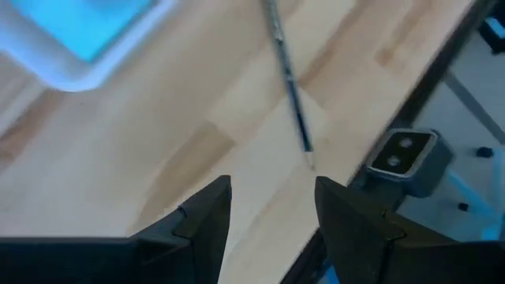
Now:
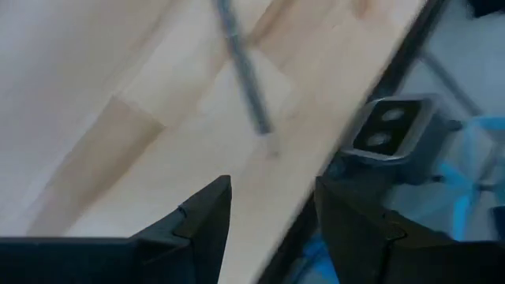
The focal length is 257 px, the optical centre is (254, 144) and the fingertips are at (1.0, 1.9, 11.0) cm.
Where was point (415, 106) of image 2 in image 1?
[424, 137]
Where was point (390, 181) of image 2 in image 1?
[401, 194]
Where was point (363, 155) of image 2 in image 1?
[380, 172]
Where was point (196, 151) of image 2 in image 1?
[255, 163]
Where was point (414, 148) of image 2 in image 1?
[417, 170]
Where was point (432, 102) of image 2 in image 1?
[435, 136]
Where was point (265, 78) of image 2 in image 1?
[309, 111]
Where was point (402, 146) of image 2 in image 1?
[410, 167]
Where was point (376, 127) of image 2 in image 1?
[392, 152]
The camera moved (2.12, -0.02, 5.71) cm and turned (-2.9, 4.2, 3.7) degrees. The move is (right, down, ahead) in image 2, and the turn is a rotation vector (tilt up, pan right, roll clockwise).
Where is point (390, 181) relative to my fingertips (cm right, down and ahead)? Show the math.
Match in image 1: (401, 194)
Lens distortion: small
With the camera's turn undone = (401, 194) rotated by (2.9, -4.2, -3.7) degrees = (378, 170)
Disparity in x = 378 - 390 = -12 px
Pixels from centre = 378 - 254 = 124 px
Depth = (focal length * move right - pixels from centre * move ahead) / disparity = (257 * 2.12 - 124 * 5.71) / (-12) = (544.84 - 708.04) / (-12) = -163.2 / (-12) = 13.6 cm
Right of the camera = (x - centre x) * depth / focal length = (390 - 254) * 13.6 / 257 = 7.2 cm
Down from the camera = (y - centre y) * depth / focal length = (181 - 144) * 13.6 / 257 = 2.0 cm
From the fingertips = (right, down, depth) - fingertips = (7.2, 2.0, 13.6) - (1.0, 1.9, 11.0) = (6.2, 0.1, 2.6) cm
Between the fingers? no
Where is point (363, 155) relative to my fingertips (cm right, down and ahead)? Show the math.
Match in image 1: (380, 172)
Lens distortion: small
With the camera's turn undone = (380, 172) rotated by (2.9, -4.2, -3.7) degrees = (358, 151)
Disparity in x = 358 - 363 = -5 px, too small to triangulate
Depth by eye: about 15.3 cm
Right of the camera = (x - centre x) * depth / focal length = (363 - 254) * 15.3 / 257 = 6.5 cm
Down from the camera = (y - centre y) * depth / focal length = (155 - 144) * 15.3 / 257 = 0.7 cm
From the fingertips = (right, down, depth) - fingertips = (6.5, 0.7, 15.3) - (1.0, 1.9, 11.0) = (5.5, -1.2, 4.3) cm
Between the fingers? no
